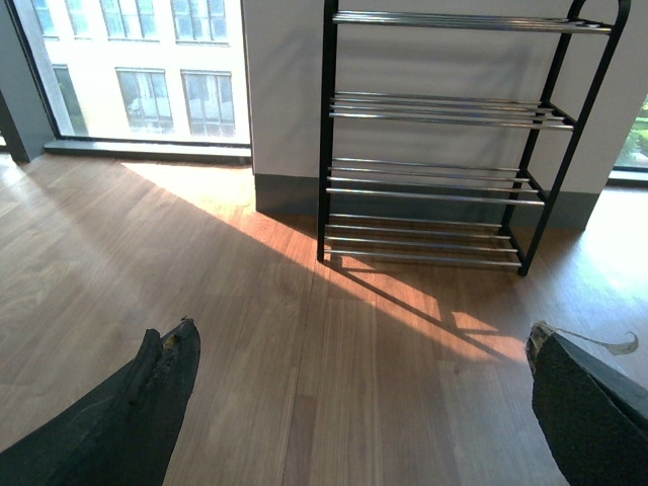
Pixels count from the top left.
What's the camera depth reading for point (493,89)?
approximately 94.6 cm
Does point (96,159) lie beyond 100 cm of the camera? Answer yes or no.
yes
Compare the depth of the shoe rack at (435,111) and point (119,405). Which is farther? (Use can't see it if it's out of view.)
the shoe rack at (435,111)
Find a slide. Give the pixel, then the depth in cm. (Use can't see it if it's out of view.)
can't see it
